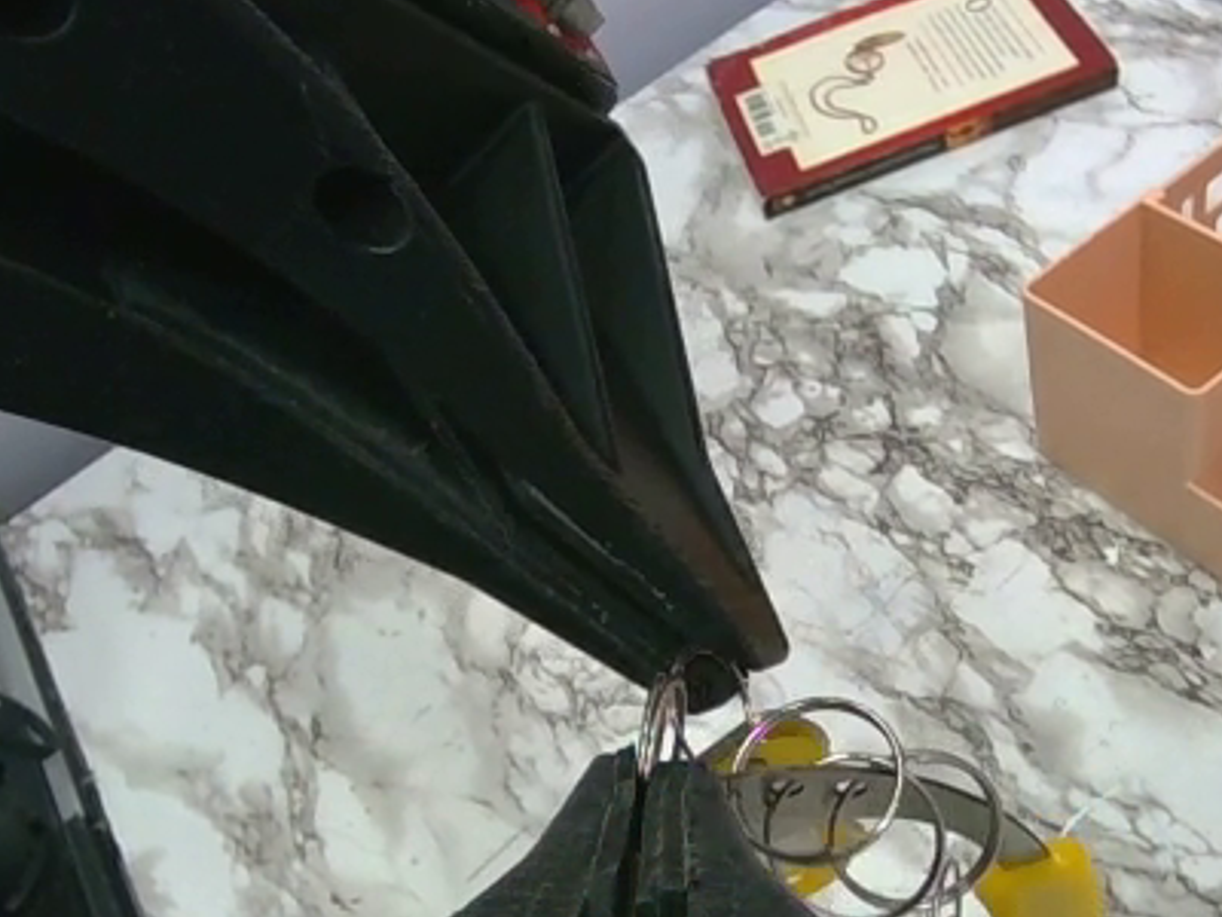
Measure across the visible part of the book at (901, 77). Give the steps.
True span ≈ 19.6 cm
Endpoints: (736, 140), (1076, 12)
Span in pixels = sqrt((1076 - 736)^2 + (140 - 12)^2) = 363 px
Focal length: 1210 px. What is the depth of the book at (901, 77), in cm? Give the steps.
Depth = focal length * true span / span in pixels = 1210 * 19.6 / 363 = 65.3 cm
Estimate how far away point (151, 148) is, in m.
0.106
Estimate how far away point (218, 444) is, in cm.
13.2
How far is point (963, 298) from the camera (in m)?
0.574
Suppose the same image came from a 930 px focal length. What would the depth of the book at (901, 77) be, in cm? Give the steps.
Depth = focal length * true span / span in pixels = 930 * 19.6 / 363 = 50.2 cm
